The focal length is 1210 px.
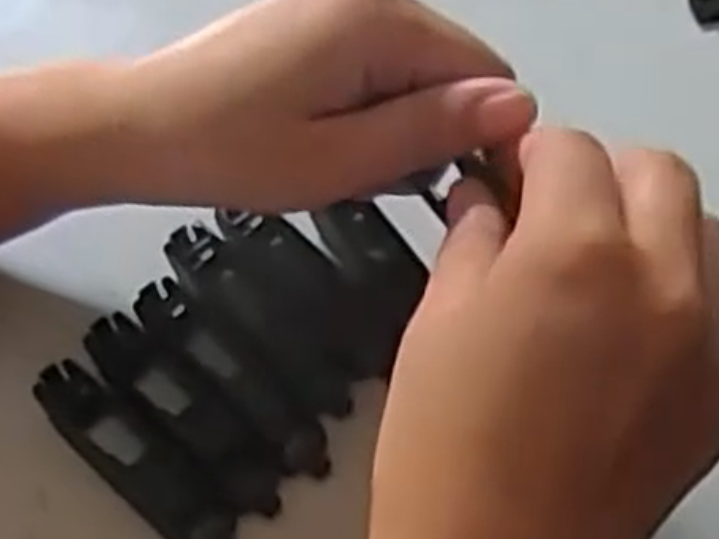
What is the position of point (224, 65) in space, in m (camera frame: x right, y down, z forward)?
(-0.035, -0.052, 0.310)

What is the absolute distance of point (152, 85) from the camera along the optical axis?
317 mm

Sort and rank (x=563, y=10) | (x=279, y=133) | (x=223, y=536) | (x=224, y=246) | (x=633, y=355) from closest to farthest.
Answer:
(x=633, y=355)
(x=279, y=133)
(x=223, y=536)
(x=224, y=246)
(x=563, y=10)

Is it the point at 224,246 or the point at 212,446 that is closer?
the point at 212,446

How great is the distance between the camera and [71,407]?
34.7cm

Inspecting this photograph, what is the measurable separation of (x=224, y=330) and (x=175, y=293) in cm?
1.9

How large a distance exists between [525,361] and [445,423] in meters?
0.022

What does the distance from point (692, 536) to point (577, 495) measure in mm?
102

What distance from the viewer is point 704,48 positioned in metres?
0.438

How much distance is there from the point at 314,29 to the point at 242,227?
0.304 feet

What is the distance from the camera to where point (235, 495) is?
13.43 inches

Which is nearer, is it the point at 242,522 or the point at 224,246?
the point at 242,522

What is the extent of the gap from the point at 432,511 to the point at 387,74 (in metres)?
0.113

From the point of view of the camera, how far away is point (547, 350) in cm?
25.0

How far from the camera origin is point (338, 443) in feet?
1.166

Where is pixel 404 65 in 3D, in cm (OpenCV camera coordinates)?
(1.1, -5.1, 30.6)

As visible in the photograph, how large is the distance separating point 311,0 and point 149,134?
5.4 cm

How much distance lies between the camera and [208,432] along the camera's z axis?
34.2cm

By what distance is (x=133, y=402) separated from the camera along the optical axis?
344 mm

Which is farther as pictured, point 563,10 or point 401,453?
point 563,10

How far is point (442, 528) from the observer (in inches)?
9.90

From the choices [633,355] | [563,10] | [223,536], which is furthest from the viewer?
[563,10]

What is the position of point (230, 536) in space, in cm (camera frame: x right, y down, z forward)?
(-3.6, 7.5, 33.9)
